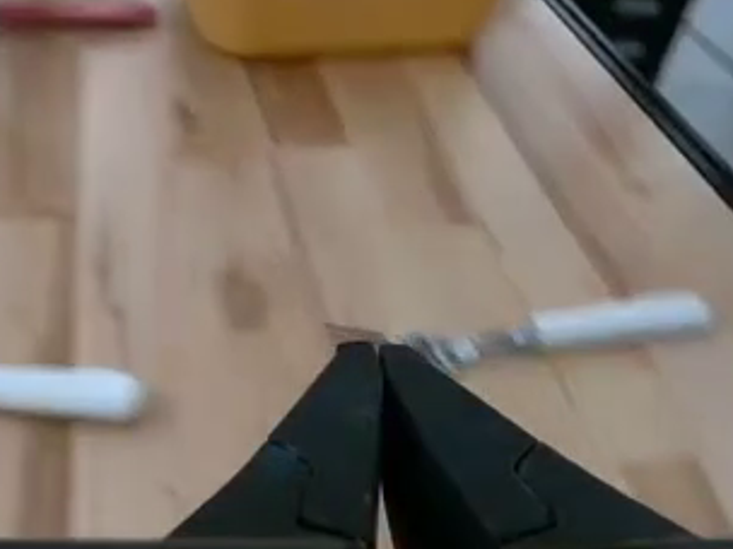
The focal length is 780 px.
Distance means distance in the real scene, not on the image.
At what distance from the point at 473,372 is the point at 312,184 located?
0.406 ft

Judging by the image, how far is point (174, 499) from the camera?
242 millimetres

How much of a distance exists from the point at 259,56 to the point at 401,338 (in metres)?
0.21

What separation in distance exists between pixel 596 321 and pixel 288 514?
0.907 ft

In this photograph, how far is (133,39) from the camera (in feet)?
1.45

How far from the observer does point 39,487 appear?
9.31 inches

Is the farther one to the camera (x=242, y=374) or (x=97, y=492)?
(x=242, y=374)

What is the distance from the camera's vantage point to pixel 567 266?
352 mm

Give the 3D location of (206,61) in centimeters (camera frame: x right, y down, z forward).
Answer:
(-9.2, -12.1, 43.5)

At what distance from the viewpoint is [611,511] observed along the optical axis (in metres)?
0.06

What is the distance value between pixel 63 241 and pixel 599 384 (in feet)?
0.72

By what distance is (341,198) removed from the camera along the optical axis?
363mm

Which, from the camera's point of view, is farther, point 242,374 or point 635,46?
point 635,46

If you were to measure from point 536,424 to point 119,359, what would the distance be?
151 mm

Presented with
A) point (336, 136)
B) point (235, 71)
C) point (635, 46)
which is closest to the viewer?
point (336, 136)

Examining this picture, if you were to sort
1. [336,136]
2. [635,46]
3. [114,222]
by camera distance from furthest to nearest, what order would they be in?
[635,46] → [336,136] → [114,222]

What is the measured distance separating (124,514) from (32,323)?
0.09 m

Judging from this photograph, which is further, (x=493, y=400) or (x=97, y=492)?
(x=493, y=400)

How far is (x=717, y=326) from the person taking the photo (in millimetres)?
338

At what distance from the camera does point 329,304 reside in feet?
1.02

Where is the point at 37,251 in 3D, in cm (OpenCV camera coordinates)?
(-13.4, -0.9, 30.9)

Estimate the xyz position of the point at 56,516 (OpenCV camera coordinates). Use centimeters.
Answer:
(-9.3, 7.3, 23.1)

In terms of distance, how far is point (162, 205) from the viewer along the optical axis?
340mm
